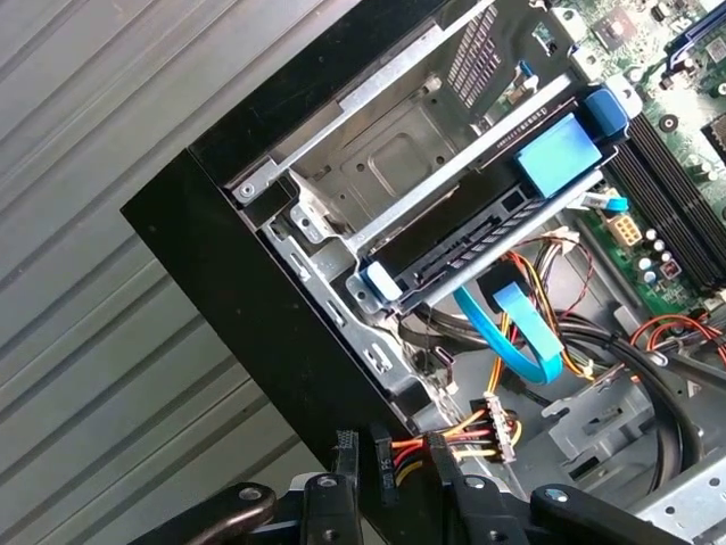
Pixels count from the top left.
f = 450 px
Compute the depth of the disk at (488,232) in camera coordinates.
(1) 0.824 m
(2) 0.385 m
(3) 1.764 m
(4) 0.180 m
4
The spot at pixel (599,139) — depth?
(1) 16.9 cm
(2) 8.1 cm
1
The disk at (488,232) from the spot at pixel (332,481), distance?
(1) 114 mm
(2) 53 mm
1
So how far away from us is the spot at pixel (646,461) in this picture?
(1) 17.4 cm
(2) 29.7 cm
2
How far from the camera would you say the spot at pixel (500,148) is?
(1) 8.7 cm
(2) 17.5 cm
2
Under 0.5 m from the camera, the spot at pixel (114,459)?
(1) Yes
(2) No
1
